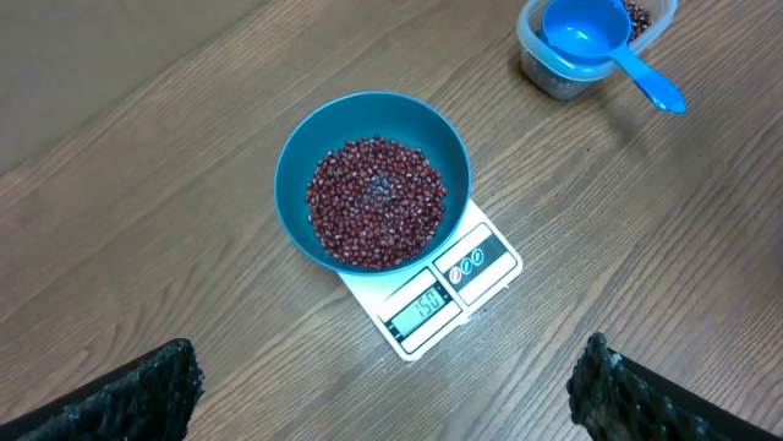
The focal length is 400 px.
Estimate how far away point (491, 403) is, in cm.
37.2
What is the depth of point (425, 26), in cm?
51.0
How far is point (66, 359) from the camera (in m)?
0.408
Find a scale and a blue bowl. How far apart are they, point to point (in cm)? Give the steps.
Scale: pixel (420, 300), depth: about 38.7 cm
Blue bowl: pixel (365, 114), depth: about 38.2 cm
Offset across the image: about 18.7 cm
Depth offset = 38.7 - 38.2 = 0.5 cm
Distance = sqrt(offset across the image^2 + depth offset^2) = sqrt(18.7^2 + 0.5^2) = 18.7 cm
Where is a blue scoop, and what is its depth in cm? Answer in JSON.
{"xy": [585, 25], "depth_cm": 44.4}
